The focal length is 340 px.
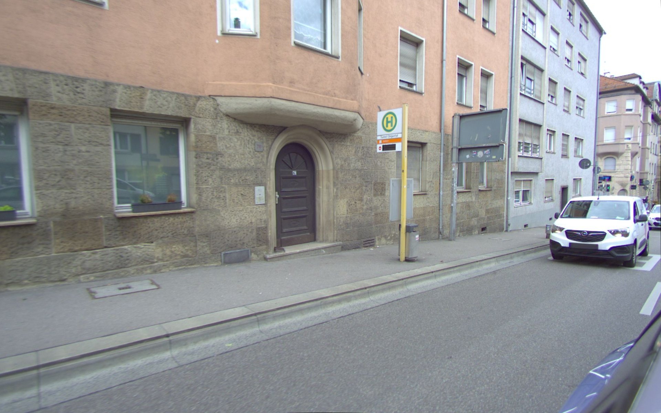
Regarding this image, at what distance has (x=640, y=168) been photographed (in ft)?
144

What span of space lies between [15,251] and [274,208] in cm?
405

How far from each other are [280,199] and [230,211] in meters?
1.38

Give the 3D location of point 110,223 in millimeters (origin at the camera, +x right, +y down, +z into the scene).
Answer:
(-3218, 304, 5108)

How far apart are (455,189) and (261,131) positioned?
7.17 meters

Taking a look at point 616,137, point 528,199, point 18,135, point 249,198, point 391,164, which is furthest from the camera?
point 616,137

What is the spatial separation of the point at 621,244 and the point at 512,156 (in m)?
7.62

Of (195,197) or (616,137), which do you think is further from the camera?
(616,137)

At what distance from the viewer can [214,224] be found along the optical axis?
20.4 ft

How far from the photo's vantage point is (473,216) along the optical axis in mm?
13038

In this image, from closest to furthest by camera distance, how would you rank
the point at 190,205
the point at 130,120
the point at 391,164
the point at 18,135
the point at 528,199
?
the point at 18,135, the point at 130,120, the point at 190,205, the point at 391,164, the point at 528,199

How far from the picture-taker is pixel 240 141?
21.2 ft

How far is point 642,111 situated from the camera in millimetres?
39127

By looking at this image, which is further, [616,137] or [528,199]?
[616,137]

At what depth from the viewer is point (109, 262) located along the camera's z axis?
512 centimetres

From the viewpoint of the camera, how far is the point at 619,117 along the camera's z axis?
1562 inches

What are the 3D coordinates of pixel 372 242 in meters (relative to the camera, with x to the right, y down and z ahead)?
(1.25, 1.03, 9.11)

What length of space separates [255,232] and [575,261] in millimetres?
8222

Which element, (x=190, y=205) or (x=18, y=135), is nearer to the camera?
(x=18, y=135)

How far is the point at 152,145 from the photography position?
5.82 m

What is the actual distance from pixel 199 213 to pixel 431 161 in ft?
24.8

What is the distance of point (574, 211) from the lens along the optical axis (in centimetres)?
1076

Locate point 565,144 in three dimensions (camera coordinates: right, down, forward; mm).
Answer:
(14954, -3490, 21304)
